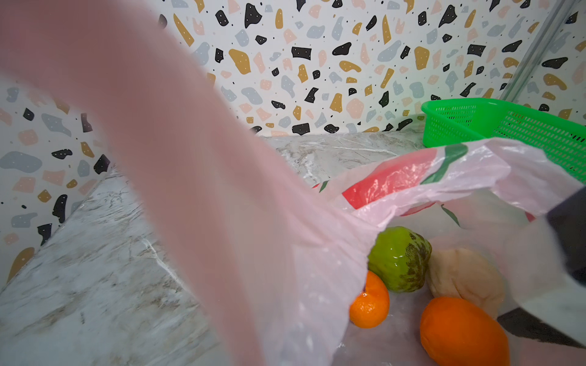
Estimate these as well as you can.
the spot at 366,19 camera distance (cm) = 50.5
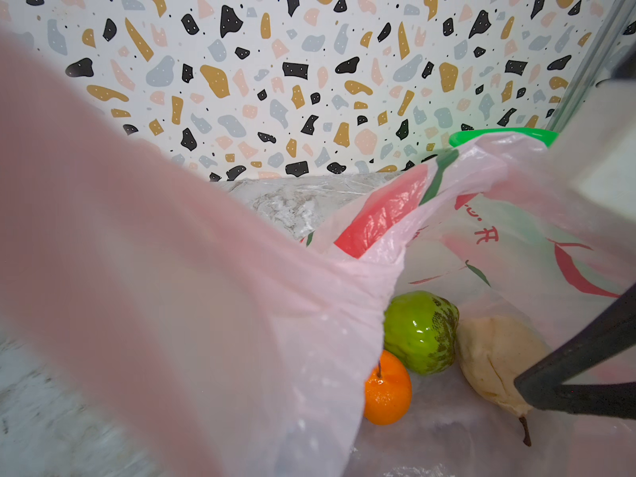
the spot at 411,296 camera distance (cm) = 28.5
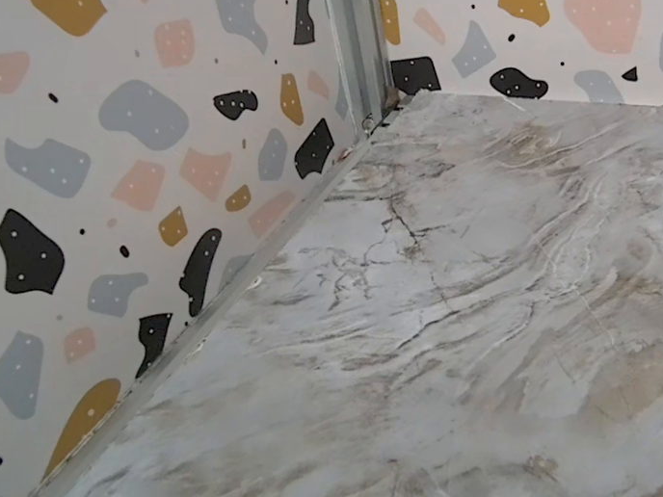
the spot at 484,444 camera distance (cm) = 25.8
